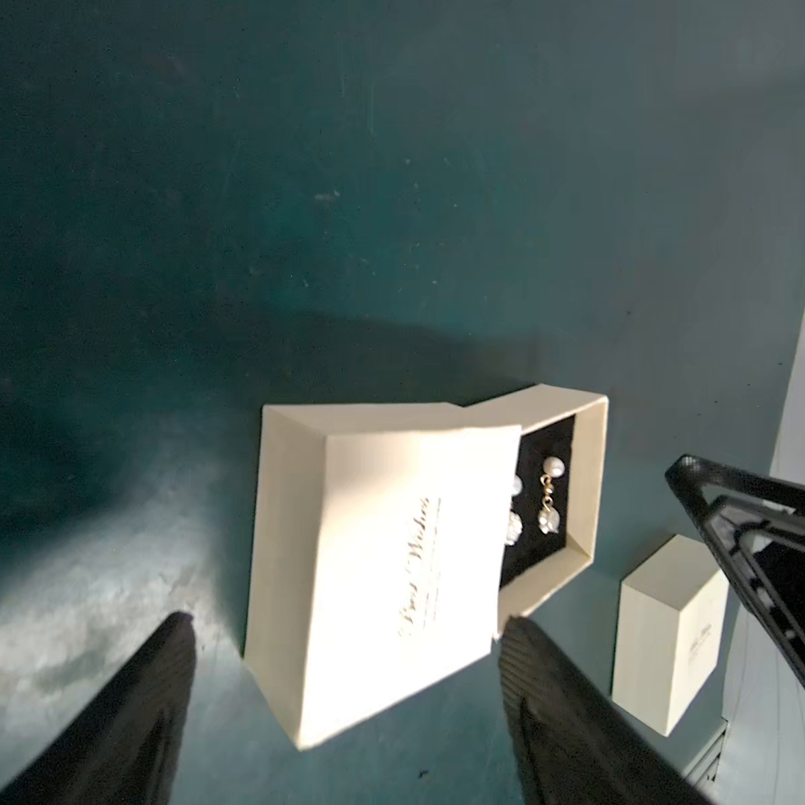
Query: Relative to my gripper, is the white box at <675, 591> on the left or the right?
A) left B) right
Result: B
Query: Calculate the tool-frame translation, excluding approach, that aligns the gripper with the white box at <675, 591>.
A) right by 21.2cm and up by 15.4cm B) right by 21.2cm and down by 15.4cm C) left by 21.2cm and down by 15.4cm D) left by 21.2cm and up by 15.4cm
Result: B
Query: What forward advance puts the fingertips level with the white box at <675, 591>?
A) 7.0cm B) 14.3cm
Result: B
